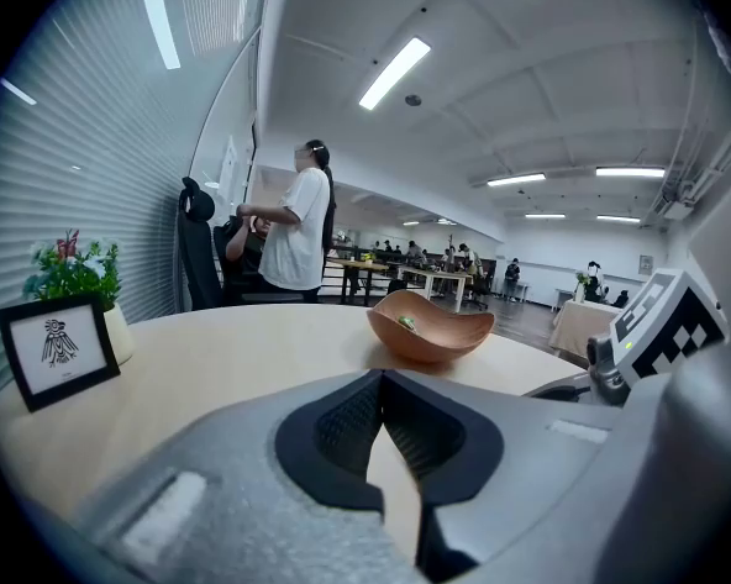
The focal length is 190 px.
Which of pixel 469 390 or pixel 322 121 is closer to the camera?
pixel 469 390

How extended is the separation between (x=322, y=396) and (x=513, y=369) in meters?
0.385

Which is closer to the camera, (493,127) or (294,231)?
(294,231)

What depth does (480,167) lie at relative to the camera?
315.7 centimetres

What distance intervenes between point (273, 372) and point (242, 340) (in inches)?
4.65

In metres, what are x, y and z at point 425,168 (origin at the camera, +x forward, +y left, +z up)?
(3.401, -1.263, 2.651)

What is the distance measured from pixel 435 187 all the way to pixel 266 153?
342.2cm

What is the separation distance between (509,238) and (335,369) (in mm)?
6699

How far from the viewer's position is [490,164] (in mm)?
2976

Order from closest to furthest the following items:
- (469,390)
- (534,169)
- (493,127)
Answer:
1. (469,390)
2. (493,127)
3. (534,169)

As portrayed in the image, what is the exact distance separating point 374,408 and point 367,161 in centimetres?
378.8

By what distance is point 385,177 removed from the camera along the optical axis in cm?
320.3

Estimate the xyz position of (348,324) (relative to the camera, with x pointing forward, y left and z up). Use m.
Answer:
(0.465, 0.042, -0.081)

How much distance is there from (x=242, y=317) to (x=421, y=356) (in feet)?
1.315

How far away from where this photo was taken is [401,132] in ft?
9.002

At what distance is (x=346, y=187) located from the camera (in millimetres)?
3119

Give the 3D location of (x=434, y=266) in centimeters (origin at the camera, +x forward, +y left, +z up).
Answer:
(311.9, -120.1, 45.1)

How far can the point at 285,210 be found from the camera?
2.785 ft

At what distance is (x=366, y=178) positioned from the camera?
121.49 inches

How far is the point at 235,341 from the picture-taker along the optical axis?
30.3 cm

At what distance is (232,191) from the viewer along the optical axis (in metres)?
1.547

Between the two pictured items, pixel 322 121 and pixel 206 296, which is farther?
pixel 322 121

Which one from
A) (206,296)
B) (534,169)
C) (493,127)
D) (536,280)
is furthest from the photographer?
(536,280)
